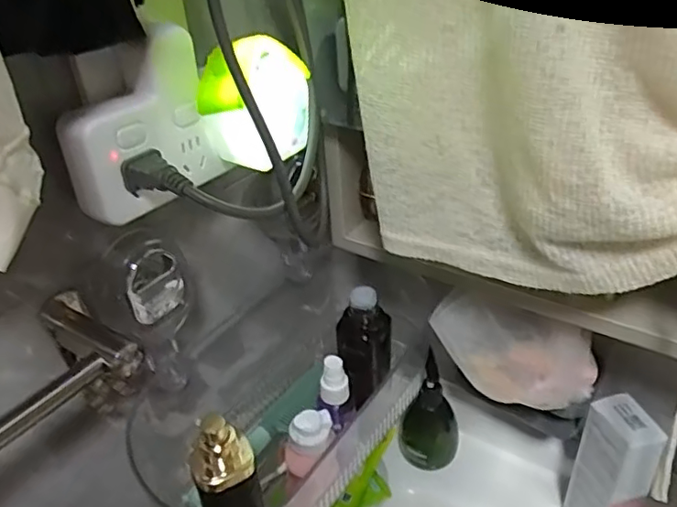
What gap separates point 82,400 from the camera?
41.5 cm

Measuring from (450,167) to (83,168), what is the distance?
0.236m

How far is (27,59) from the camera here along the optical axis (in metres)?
0.305

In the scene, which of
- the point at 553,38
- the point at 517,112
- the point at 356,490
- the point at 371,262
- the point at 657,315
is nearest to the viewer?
the point at 553,38

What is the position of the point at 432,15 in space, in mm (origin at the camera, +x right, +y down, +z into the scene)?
(59, -148, 359)

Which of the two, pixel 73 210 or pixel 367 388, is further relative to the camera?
pixel 367 388

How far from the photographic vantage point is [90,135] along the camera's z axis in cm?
32.7

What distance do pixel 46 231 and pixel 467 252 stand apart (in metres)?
0.280

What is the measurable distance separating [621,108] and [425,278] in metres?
0.278

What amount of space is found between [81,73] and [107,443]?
265 millimetres

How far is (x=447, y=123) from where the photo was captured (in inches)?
15.42

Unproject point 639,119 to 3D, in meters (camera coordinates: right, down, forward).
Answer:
(0.166, -0.074, 0.317)

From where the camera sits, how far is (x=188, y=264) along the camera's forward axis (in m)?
0.445

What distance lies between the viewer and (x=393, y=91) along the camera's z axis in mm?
398

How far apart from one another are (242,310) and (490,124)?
274 millimetres

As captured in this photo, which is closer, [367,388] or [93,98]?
[93,98]

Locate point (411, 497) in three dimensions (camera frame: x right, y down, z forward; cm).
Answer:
(9.0, 29.9, 71.0)

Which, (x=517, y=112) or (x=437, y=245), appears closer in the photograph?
(x=517, y=112)

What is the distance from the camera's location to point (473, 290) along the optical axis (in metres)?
0.547

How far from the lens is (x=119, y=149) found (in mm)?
341

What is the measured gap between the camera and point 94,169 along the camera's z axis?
0.333 metres

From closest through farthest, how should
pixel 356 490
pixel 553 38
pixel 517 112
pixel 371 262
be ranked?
1. pixel 553 38
2. pixel 517 112
3. pixel 371 262
4. pixel 356 490

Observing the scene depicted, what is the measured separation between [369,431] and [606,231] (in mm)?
266
